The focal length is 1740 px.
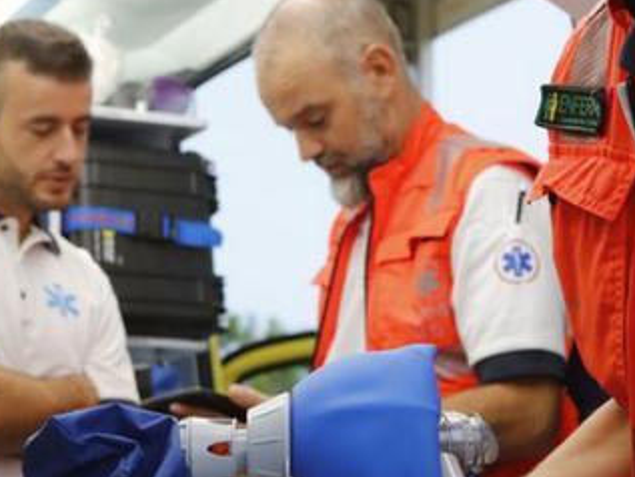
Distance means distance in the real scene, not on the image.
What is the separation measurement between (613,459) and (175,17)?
490 centimetres

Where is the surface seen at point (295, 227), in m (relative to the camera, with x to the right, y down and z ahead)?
(-0.07, -0.04, 5.86)

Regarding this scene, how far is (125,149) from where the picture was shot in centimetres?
498

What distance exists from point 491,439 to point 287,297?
4.17 m

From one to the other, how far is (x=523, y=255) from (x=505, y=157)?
280mm

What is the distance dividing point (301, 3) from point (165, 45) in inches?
131

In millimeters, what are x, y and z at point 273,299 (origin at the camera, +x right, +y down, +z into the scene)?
(-147, 204, 5823)

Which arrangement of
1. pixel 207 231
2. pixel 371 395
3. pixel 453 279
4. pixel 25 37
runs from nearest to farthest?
1. pixel 371 395
2. pixel 453 279
3. pixel 25 37
4. pixel 207 231

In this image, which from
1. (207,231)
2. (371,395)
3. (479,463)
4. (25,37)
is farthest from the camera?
(207,231)

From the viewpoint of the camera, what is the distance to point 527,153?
2961mm

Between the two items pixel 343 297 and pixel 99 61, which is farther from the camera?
pixel 99 61

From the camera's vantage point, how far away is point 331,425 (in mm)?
1351

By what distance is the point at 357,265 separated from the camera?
121 inches

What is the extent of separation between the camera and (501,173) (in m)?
2.83

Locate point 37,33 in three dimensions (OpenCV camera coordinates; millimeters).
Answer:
(-544, -399, 3394)

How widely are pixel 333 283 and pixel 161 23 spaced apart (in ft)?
11.2

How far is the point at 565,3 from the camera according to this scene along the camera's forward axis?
3.18m

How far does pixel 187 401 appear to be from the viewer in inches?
89.6

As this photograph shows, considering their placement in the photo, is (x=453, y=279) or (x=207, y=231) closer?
(x=453, y=279)

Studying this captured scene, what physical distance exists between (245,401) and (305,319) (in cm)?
366

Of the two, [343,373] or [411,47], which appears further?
[411,47]

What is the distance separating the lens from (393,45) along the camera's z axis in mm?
3212

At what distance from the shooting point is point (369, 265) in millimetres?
2972
